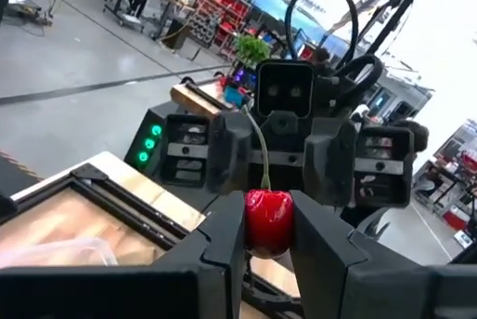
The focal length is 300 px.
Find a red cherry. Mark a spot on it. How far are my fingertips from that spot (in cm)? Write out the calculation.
Where the fingertips would meet: pixel (271, 207), depth ≈ 11.0 cm
Red cherry: pixel (269, 204), depth ≈ 9.6 cm
Ahead = object depth - fingertip depth = 9.6 - 11.0 = -1.4 cm
Right of the fingertips ≈ -0.2 cm
Down from the fingertips ≈ -0.3 cm
Distance = sqrt(ahead^2 + right^2 + down^2) = sqrt((-1.4)^2 + (-0.2)^2 + (-0.3)^2) = 1.4 cm
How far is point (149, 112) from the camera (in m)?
2.166
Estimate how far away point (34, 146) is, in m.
1.935
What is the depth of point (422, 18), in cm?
491.9
